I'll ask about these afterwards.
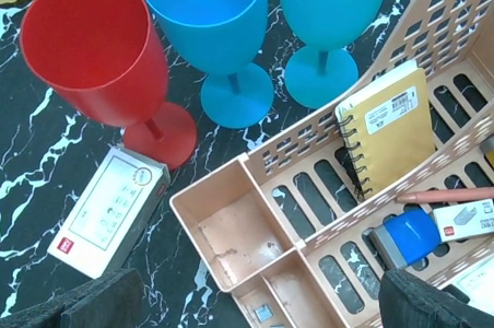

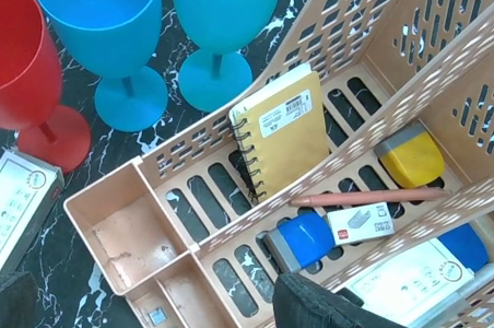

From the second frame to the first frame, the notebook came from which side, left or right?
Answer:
Left.
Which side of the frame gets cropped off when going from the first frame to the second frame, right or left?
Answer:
Left.
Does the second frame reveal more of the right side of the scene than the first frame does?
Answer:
Yes.
